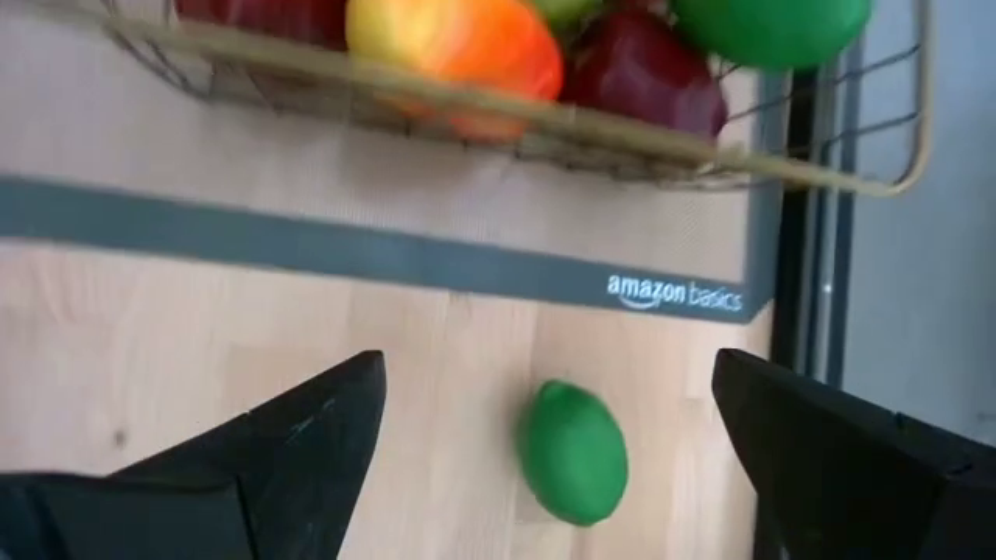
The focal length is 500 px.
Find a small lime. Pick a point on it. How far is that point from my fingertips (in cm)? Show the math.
Where the fingertips would meet: at (548, 368), depth ≈ 10.9 cm
Small lime: at (575, 453), depth ≈ 21.5 cm
Forward = object depth − fingertip depth = 21.5 − 10.9 = 10.6 cm
Right of the fingertips ≈ 2.2 cm
Down from the fingertips ≈ 5.4 cm
Straight-line distance = √(forward² + right² + down²) = √(10.6² + 2.2² + 5.4²) = 12.1 cm
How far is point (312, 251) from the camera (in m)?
0.23
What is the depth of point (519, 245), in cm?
25.9
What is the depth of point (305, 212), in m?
0.23
